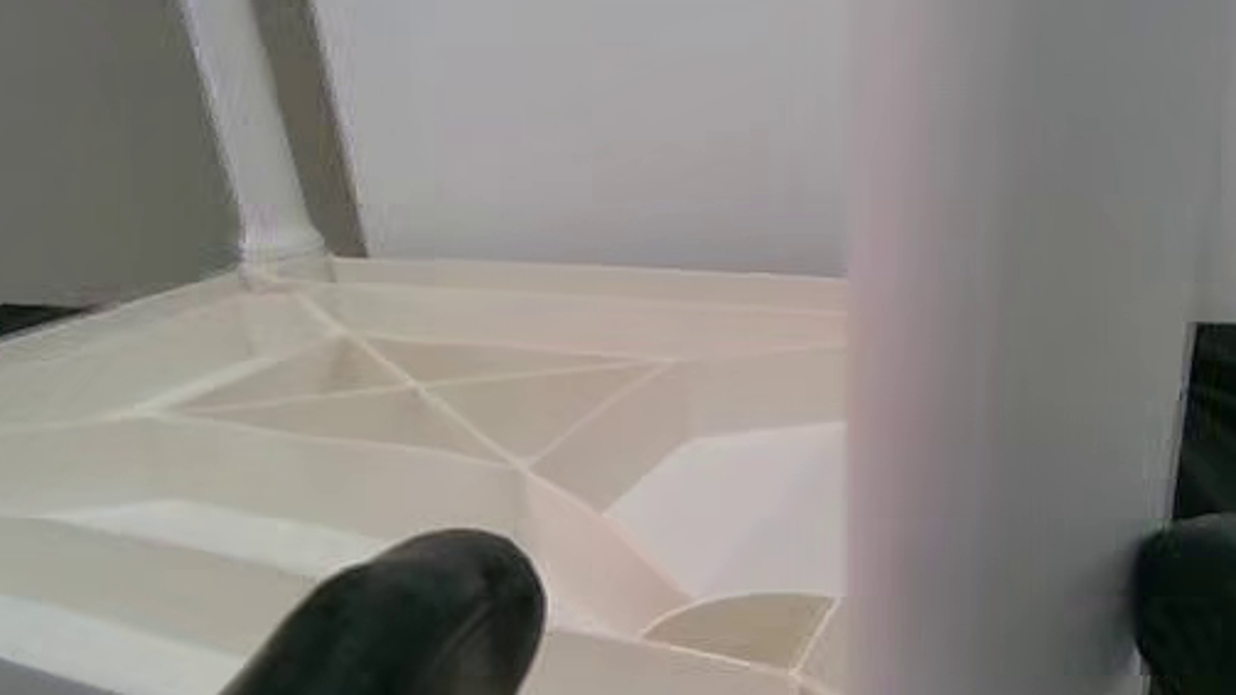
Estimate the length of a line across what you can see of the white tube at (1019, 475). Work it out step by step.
Actual span ≈ 3.1 cm
Opposite edges: (852, 469), (1171, 481)
Span in pixels = √((1171 − 852)² + (481 − 469)²) = 319 px
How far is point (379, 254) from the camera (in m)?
0.561
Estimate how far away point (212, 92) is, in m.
0.498
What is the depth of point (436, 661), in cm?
7.5
